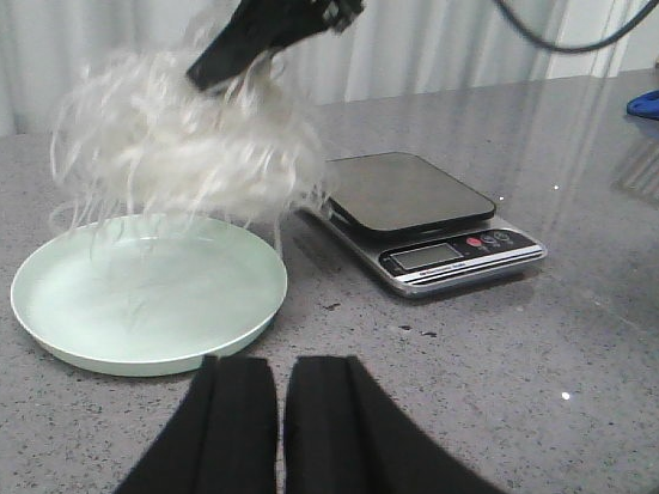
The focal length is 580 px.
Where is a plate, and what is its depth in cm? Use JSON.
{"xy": [135, 296], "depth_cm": 41.3}
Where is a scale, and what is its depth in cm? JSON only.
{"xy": [428, 233], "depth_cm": 47.3}
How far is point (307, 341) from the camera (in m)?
0.385
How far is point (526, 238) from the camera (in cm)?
48.5
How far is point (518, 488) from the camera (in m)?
0.297
